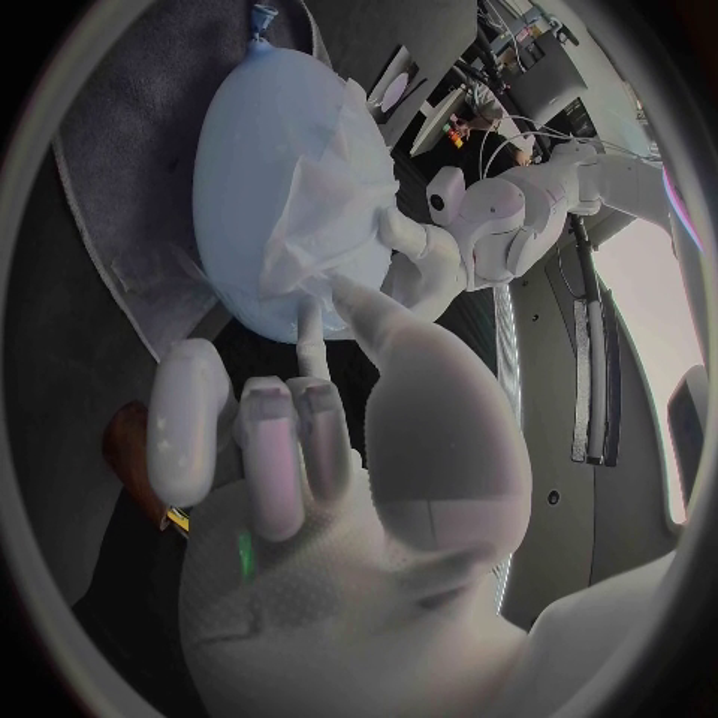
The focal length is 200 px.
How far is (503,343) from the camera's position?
1720mm

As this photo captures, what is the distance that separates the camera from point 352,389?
0.88 m

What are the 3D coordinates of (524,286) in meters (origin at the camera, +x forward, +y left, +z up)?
(1.777, -1.972, 0.669)

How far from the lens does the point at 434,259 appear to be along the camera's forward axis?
181mm

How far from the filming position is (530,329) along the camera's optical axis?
1.50 meters

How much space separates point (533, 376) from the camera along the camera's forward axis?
1.29m

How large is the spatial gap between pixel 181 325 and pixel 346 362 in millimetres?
706

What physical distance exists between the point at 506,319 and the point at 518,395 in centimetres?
80.2

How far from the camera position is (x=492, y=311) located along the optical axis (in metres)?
1.95

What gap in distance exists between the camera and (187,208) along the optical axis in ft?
0.39

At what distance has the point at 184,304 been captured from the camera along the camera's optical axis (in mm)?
185

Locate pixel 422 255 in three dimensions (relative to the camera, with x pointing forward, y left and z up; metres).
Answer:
(0.170, -0.064, 0.076)

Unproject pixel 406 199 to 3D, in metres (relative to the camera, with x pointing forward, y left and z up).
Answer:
(1.592, -0.484, 1.163)

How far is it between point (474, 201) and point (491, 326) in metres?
2.09

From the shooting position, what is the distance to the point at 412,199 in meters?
1.65
